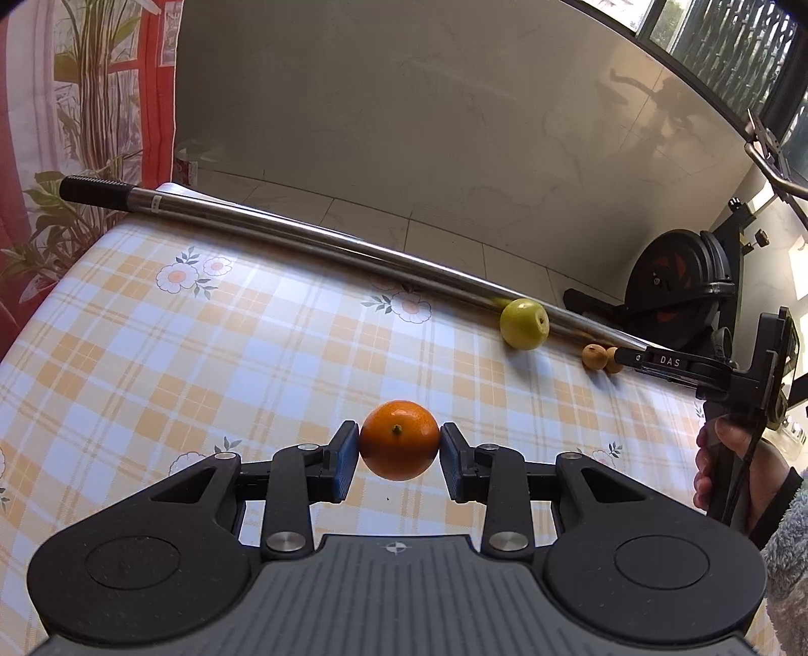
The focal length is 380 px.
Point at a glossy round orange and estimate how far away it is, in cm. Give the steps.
Pixel: (399, 439)
Endpoints: (361, 437), (439, 444)
Size in pixels = sqrt((439 - 361)^2 + (444 - 437)^2) = 78 px
Actual size: about 2.8 cm
Distance from the camera = focal length * actual size / size in pixels = 380 * 2.8 / 78 = 13.6 cm
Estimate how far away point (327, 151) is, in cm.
120.8
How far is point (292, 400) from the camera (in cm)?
24.9
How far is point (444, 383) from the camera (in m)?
0.297
